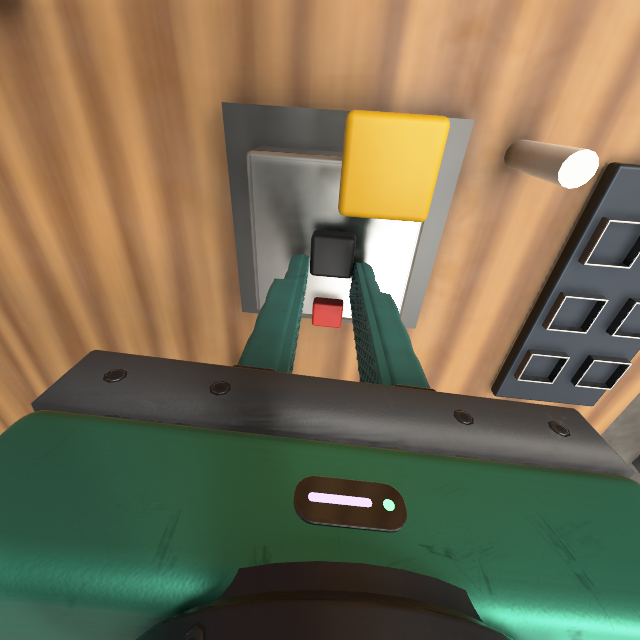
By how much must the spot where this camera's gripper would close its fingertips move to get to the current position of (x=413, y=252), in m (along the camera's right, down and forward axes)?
(0.055, -0.015, -0.002)

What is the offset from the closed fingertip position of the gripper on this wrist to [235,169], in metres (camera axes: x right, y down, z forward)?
(-0.065, -0.075, 0.008)

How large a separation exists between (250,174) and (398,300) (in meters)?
0.13

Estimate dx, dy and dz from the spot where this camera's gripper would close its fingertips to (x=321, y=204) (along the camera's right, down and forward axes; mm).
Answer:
(-6, -42, -15)

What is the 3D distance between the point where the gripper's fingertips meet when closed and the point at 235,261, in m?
0.11

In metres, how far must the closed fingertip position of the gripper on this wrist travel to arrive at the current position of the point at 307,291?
0.03

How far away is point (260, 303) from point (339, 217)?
8.8 cm

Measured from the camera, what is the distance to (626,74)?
0.18m

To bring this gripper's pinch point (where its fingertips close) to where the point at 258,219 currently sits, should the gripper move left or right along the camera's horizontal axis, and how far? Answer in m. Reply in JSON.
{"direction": "left", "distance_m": 0.046}

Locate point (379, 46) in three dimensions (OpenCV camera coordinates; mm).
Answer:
(36, -166, 188)

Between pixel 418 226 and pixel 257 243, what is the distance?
10.5 centimetres

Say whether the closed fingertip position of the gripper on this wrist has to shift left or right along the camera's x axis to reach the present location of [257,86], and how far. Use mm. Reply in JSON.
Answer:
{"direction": "left", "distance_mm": 48}

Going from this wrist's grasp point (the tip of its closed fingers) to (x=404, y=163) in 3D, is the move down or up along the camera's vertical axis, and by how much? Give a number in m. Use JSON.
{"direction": "up", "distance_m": 0.027}

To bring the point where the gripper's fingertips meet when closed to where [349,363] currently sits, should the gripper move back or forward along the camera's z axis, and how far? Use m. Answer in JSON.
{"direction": "forward", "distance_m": 0.124}

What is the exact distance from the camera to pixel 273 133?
20.0 centimetres

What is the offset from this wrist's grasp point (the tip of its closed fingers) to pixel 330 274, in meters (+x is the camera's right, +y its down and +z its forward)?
(0.000, 0.000, -0.004)

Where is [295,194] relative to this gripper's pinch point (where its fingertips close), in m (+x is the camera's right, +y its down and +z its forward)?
(-0.022, -0.047, -0.016)

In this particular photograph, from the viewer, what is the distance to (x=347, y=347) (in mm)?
318

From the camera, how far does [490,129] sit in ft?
0.68

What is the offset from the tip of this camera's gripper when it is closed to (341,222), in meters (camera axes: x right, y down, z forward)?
(0.007, -0.032, -0.009)
